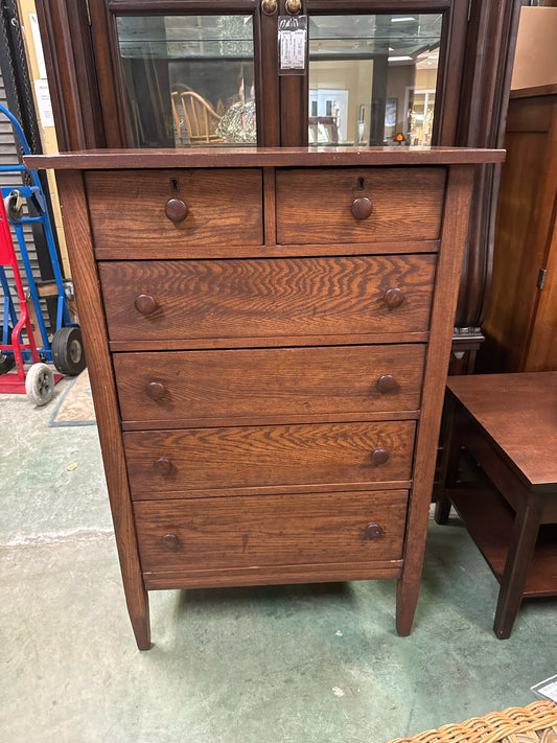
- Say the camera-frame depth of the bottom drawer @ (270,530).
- Approximately 1.56 m.
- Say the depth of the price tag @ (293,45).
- Approximately 1.64 m.
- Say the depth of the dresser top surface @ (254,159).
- Approximately 1.22 m.
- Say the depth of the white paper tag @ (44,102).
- Approximately 3.11 m.
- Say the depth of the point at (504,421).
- Approximately 1.70 m.
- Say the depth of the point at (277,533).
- Approximately 1.57 m.
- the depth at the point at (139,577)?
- The depth is 1.58 m.
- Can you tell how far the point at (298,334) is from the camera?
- Close to 1.39 m.
